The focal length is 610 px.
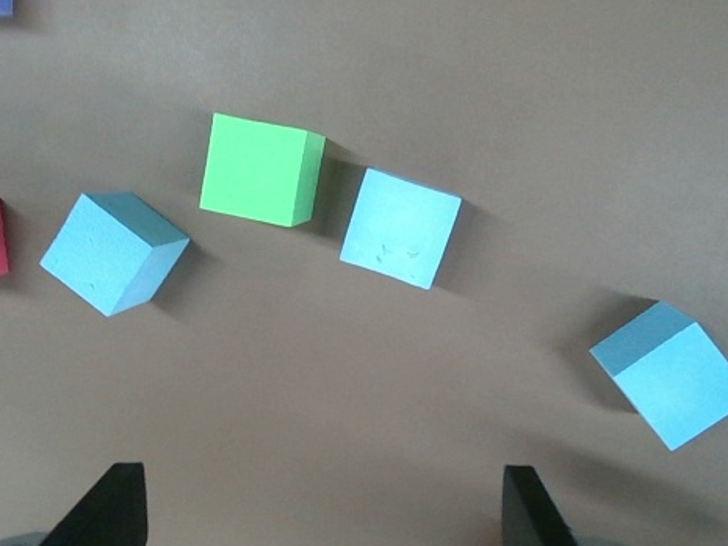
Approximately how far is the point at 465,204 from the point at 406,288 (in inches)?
2.89

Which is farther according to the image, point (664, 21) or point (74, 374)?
point (74, 374)

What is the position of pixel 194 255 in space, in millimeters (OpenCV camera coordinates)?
(-127, -13, 454)

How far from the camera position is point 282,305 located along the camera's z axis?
453 mm

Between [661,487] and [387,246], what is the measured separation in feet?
0.902

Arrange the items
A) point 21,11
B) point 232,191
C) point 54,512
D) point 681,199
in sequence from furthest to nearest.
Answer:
point 54,512
point 21,11
point 681,199
point 232,191

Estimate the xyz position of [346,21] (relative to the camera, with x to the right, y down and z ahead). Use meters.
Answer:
(-0.012, -0.173, 0.413)

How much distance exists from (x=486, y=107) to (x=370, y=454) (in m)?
0.269

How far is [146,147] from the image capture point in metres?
0.445

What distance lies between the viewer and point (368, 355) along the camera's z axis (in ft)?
1.480

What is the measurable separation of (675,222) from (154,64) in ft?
1.252

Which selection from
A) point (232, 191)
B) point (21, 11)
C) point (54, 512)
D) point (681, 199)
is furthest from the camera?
point (54, 512)

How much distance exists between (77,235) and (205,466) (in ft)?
0.683

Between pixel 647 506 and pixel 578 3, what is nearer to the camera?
pixel 578 3

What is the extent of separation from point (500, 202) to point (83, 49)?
0.321 meters

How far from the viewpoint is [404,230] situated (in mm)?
373

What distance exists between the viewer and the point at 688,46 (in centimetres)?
39.2

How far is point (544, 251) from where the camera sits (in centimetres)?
42.4

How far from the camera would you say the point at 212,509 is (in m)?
0.488

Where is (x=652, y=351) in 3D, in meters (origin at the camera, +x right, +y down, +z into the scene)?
(0.175, 0.048, 0.368)

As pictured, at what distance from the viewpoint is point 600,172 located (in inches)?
16.17

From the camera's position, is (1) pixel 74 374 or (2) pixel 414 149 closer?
(2) pixel 414 149

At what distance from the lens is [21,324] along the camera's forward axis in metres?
0.482
